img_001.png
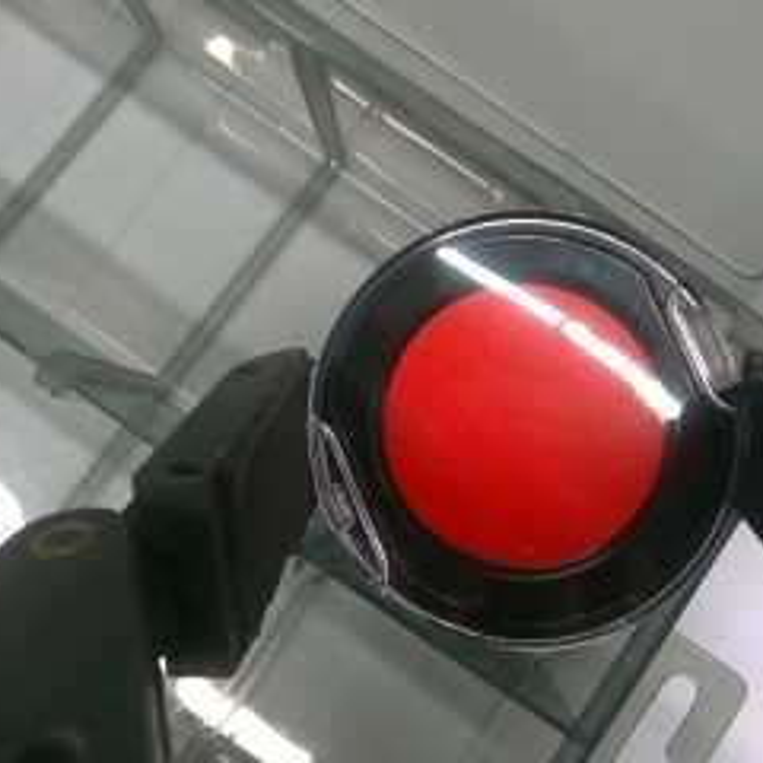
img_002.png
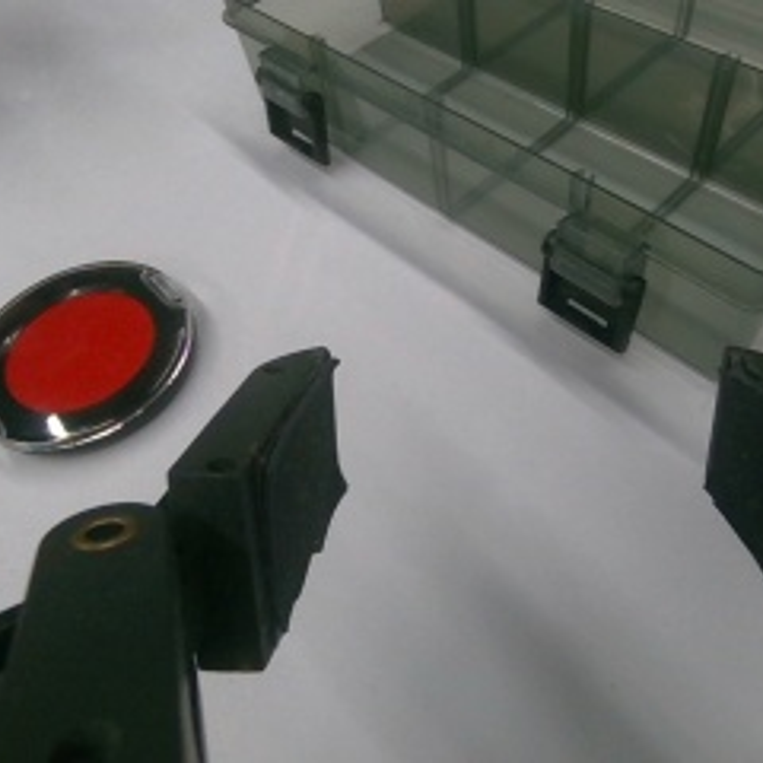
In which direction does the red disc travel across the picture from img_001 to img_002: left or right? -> left
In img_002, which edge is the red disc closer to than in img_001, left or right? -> left
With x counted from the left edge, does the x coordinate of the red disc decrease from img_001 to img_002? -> yes
